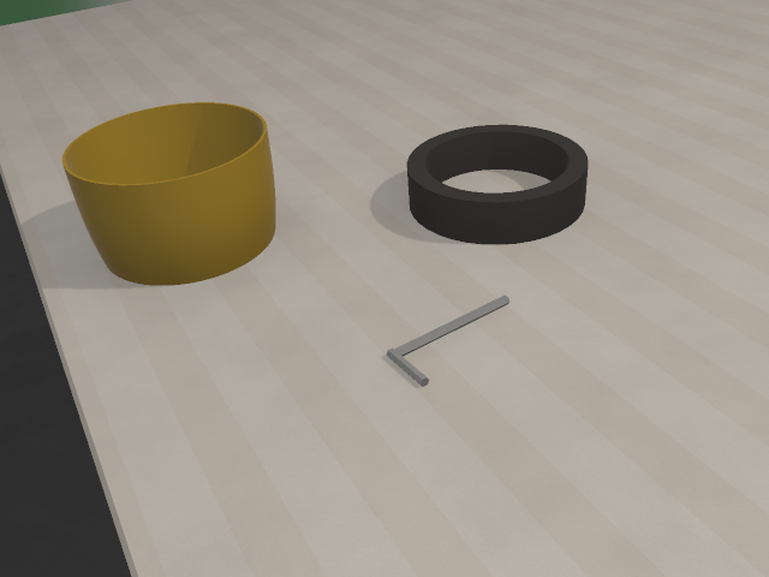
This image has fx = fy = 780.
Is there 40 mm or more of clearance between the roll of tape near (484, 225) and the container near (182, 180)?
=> Yes
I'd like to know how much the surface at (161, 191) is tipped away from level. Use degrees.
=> 90°
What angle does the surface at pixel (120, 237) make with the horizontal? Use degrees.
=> 87°
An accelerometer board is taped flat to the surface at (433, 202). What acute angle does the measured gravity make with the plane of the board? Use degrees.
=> 0°
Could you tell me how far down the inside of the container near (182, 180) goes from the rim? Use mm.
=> 52 mm
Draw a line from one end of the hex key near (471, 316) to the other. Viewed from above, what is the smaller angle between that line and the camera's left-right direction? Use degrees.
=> 34°
